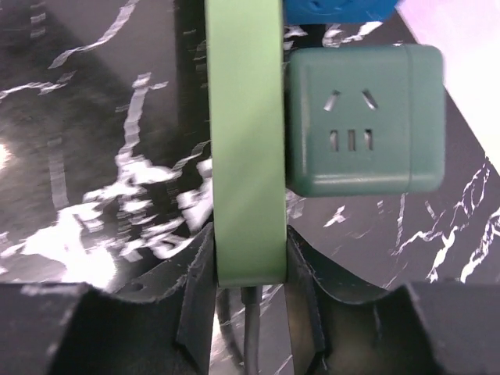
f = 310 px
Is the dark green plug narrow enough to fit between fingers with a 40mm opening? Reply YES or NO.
NO
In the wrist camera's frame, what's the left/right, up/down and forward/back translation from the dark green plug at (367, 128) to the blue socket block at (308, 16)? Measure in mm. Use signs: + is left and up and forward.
+14, +64, +39
